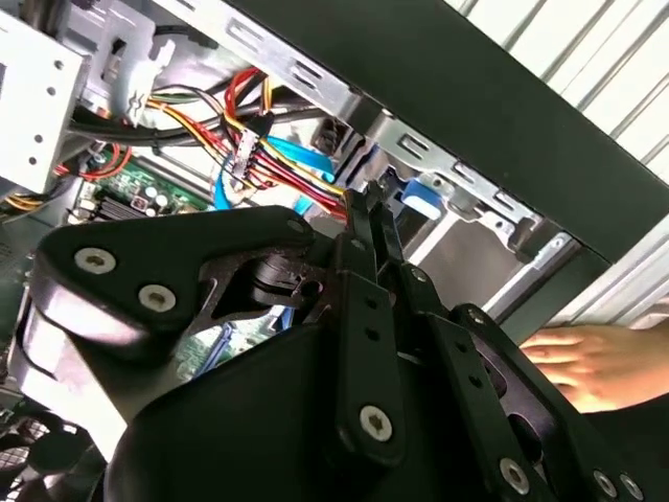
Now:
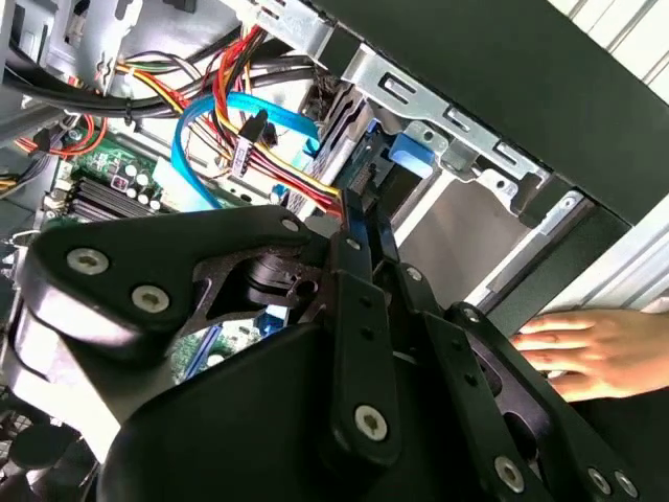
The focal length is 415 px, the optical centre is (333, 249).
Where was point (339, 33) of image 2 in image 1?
[365, 101]
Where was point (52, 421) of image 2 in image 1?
[66, 428]
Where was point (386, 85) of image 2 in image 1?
[403, 143]
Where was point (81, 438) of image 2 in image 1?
[93, 445]
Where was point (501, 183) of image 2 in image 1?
[499, 223]
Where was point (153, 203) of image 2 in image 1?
hidden
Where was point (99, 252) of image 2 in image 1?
on the gripper
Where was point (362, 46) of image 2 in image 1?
[383, 111]
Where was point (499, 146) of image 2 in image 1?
[498, 195]
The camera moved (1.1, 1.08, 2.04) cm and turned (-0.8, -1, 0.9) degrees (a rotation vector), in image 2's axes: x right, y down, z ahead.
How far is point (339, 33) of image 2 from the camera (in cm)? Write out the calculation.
In image 1: (365, 101)
Lens distortion: small
Corrected for the turn = (365, 101) rotated by (0.8, 1, -0.9) degrees = (370, 94)
Shift in y = 94 - 33 = 61 px
Pixels from centre = 94 - 249 = -155 px
Depth = (focal length * move down - pixels from centre * move ahead) / shift = (415 * 1.08 - (-155) * 2.04) / 61 = (448.2 - (-316.2)) / 61 = 764.4 / 61 = 12.5 cm
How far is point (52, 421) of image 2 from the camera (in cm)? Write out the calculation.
In image 1: (66, 428)
Lens distortion: small
Corrected for the turn = (66, 428) rotated by (0.8, 1, -0.9) degrees = (80, 423)
Shift in x = 80 - 52 = 28 px
Pixels from centre = 80 - 333 = -253 px
Depth = (focal length * move right - pixels from centre * move ahead) / shift = (415 * 1.1 - (-253) * 2.04) / 28 = (456.5 - (-516.12)) / 28 = 972.62 / 28 = 34.7 cm
